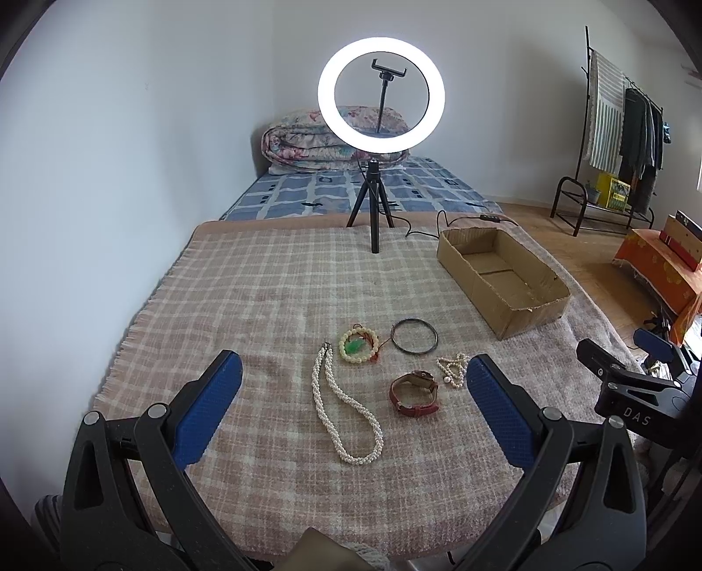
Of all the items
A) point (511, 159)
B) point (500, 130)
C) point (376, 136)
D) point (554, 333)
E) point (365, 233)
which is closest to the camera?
point (554, 333)

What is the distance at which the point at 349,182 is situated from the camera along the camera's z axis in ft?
3.564

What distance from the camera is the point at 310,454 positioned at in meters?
0.249

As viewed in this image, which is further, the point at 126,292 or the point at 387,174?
the point at 387,174

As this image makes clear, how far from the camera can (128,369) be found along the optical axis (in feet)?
1.000

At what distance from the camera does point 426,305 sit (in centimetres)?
44.4

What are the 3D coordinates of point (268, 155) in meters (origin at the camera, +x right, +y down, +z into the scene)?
(-0.398, -0.582, 1.159)

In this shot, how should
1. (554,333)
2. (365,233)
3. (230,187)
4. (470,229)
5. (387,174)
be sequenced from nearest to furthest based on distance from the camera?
1. (554,333)
2. (470,229)
3. (365,233)
4. (230,187)
5. (387,174)

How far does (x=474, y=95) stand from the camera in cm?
142.9

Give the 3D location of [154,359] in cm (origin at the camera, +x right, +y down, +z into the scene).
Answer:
(-31.3, 13.0, 33.1)

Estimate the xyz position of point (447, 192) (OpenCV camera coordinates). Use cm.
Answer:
(39.2, -35.0, 103.1)

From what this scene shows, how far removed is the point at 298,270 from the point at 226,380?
44.7 centimetres

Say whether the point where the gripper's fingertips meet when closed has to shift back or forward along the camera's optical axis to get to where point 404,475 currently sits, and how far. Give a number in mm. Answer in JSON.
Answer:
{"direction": "forward", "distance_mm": 96}

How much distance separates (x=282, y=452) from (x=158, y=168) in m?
0.614

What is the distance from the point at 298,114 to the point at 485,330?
3.949ft

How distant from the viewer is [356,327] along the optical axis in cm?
40.8

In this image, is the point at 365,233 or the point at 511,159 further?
the point at 511,159

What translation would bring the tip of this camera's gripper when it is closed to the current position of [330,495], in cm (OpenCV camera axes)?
(-2.2, 18.8, 7.9)

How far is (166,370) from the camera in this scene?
1.044 feet

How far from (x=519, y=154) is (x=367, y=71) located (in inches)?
50.92

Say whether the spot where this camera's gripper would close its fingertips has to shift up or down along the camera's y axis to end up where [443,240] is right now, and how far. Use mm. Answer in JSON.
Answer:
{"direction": "up", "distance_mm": 106}

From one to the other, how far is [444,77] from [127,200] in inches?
73.65

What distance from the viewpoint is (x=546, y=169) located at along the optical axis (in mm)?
1709

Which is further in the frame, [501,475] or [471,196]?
[471,196]

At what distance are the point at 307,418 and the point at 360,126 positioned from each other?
1203mm

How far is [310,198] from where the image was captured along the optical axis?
914 millimetres

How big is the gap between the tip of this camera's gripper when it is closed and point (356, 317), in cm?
29.4
